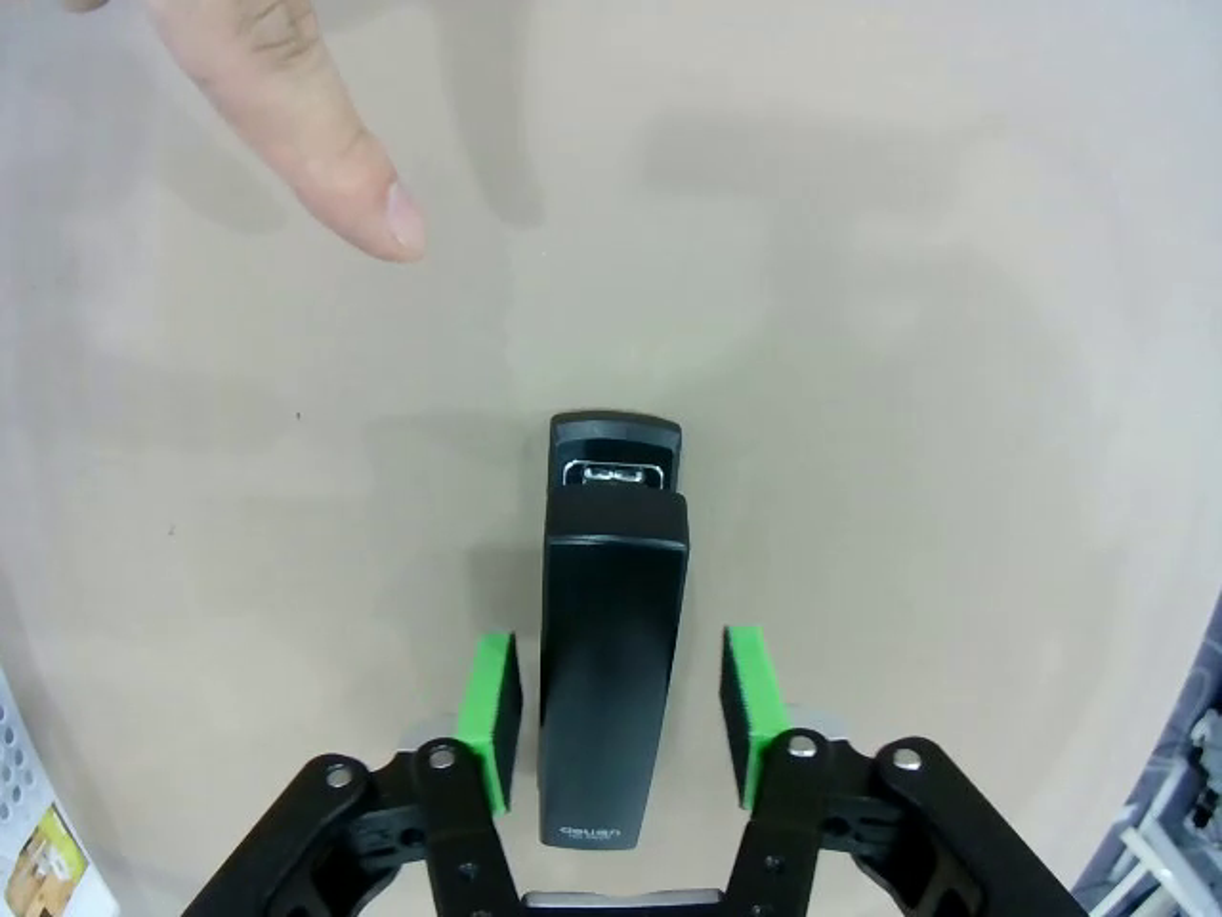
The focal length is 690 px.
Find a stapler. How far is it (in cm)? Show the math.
Pixel: (611, 669)
Opposite edges: (544, 627), (679, 634)
Size in pixels = sqrt((679 - 544)^2 + (634 - 627)^2) = 135 px
Real size: about 2.7 cm
Depth = focal length * real size / size in pixels = 690 * 2.7 / 135 = 13.8 cm
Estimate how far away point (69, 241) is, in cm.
15.2
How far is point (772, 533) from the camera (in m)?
0.184
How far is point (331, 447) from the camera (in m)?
0.174
